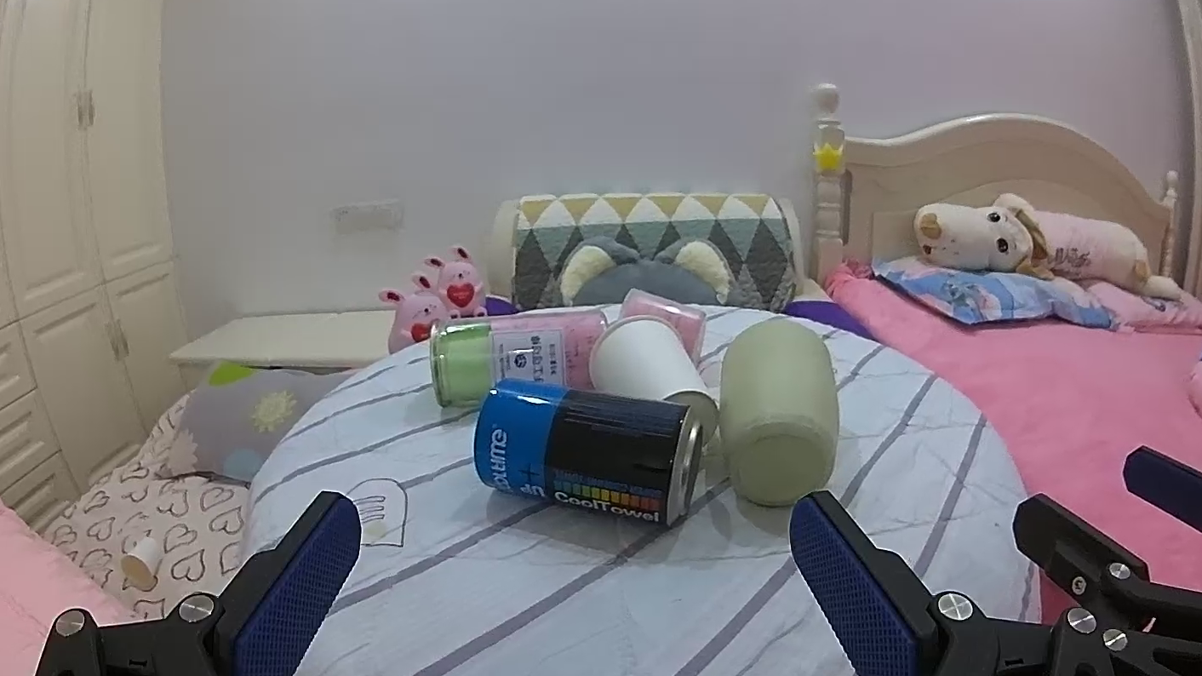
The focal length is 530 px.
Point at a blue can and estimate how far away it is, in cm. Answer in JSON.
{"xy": [614, 455], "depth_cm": 24.5}
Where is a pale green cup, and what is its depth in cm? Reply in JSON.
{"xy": [779, 393], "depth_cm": 26.0}
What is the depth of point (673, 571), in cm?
22.4
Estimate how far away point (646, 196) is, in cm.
125.8
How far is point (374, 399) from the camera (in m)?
0.41
